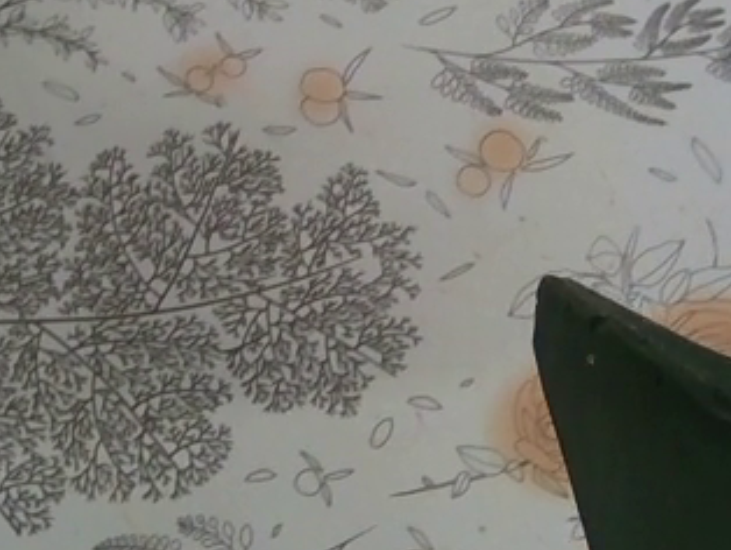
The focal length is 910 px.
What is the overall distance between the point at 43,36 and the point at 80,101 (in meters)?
0.02

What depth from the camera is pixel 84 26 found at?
0.21 m

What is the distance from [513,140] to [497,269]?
0.03 m

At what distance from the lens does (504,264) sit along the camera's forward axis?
0.749 feet

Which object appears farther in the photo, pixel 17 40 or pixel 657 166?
pixel 657 166

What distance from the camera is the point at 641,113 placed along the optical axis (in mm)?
245

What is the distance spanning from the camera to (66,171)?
204mm

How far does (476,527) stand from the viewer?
0.22 m

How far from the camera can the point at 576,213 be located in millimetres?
235

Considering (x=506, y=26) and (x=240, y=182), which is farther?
(x=506, y=26)

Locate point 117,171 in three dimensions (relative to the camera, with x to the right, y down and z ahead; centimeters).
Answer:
(-5.8, -2.4, 20.8)

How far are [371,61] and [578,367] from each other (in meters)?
0.12

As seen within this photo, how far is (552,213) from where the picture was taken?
234mm

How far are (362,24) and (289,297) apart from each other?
0.237 feet

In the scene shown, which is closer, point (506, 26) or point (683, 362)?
point (683, 362)

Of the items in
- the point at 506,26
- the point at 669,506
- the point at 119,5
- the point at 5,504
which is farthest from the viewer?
the point at 506,26

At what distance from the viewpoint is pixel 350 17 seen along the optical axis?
0.749 ft

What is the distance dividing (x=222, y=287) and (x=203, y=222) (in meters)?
0.02

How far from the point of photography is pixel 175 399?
204 mm

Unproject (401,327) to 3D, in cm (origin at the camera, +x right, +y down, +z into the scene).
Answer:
(0.8, 1.2, 22.0)

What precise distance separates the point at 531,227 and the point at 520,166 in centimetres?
1.5

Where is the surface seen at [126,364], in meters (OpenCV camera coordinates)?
(-0.053, 0.020, 0.202)

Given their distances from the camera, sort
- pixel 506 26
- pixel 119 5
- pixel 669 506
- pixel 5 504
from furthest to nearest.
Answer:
pixel 506 26 > pixel 119 5 > pixel 5 504 > pixel 669 506
